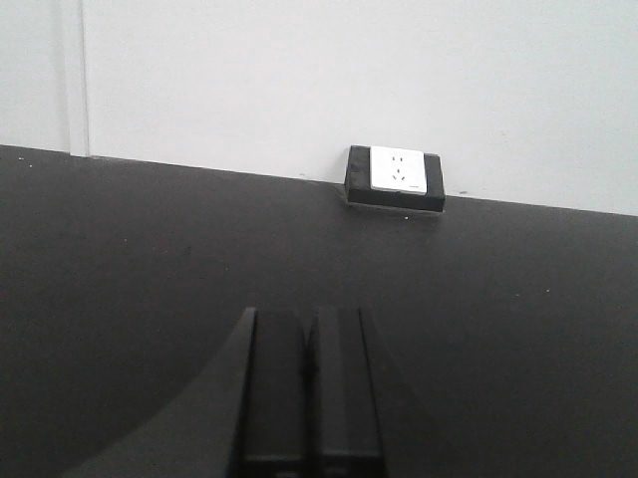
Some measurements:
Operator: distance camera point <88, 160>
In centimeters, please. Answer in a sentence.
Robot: In camera coordinates, point <88, 160> has a depth of 77.3cm.
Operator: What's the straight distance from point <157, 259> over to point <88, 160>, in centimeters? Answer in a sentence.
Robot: The real-world distance between point <157, 259> and point <88, 160> is approximately 34.7cm.
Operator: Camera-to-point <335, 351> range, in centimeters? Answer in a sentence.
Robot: The image puts point <335, 351> at a depth of 9.8cm.
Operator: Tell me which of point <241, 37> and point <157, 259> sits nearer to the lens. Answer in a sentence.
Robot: Checking point <241, 37> against point <157, 259>, the one with less depth is point <157, 259>.
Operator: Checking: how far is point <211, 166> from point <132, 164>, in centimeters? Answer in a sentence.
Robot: The real-world distance between point <211, 166> and point <132, 164> is approximately 12.3cm.
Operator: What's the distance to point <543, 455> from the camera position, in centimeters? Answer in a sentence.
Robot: In this image, the depth of point <543, 455> is roughly 32.8cm.
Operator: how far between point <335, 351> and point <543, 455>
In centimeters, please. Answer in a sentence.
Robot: Measured point to point, point <335, 351> and point <543, 455> are 30.4cm apart.
